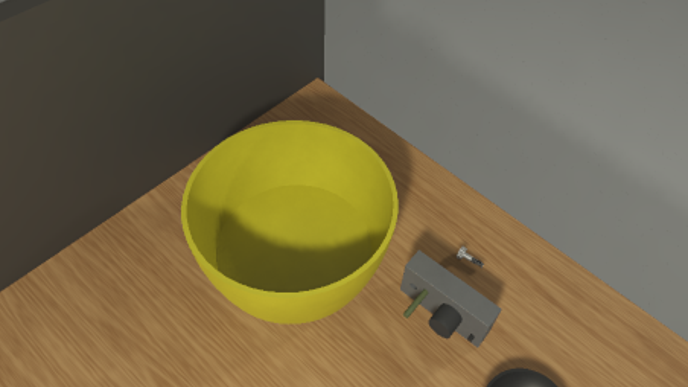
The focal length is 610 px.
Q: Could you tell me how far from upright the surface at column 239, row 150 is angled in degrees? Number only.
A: 5
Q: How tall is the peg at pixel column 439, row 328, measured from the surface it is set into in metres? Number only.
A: 0.021
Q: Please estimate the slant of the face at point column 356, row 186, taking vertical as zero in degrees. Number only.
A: 13
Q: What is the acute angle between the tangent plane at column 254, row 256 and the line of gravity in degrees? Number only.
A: 90
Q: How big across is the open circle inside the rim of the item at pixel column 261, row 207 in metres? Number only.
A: 0.190
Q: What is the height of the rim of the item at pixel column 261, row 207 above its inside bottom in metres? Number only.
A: 0.086
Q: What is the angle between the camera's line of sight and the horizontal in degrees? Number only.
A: 55
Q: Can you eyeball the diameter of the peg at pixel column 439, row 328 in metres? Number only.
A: 0.025
